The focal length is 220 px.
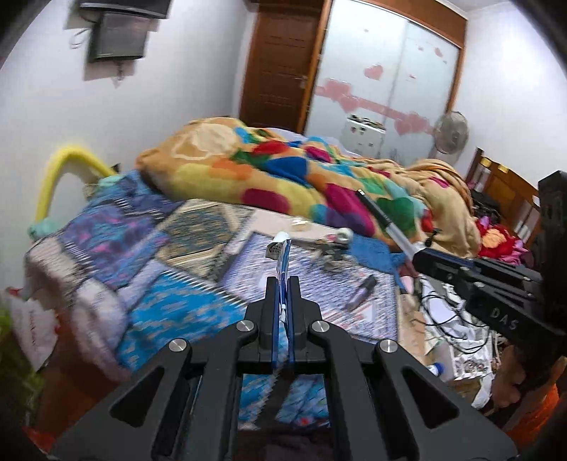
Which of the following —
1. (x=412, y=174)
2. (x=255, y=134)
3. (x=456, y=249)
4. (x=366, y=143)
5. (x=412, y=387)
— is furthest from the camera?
(x=366, y=143)

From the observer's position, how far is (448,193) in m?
0.610

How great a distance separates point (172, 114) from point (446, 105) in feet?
8.925

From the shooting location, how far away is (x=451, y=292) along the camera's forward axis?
1.663 feet

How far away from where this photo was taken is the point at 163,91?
1.206 m

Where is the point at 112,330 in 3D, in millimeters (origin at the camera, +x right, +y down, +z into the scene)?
(-274, 161, 240)

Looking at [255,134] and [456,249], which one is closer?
[456,249]

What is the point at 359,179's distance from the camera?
0.657 meters

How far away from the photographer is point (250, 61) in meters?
2.170

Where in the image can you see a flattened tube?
(281, 262)

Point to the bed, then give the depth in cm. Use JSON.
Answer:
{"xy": [170, 312], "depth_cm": 28.8}

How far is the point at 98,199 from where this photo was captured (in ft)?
1.468

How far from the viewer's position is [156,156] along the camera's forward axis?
630 millimetres

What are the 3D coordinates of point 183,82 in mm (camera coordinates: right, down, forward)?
(-847, -1254, 1388)

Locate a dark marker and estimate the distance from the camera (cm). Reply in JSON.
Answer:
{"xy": [362, 291], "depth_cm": 35.9}

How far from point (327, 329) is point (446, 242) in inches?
30.64

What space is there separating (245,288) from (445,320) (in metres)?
0.531

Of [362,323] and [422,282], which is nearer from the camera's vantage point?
[362,323]

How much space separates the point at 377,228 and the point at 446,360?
15.85 inches

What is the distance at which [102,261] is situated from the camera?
29.3cm
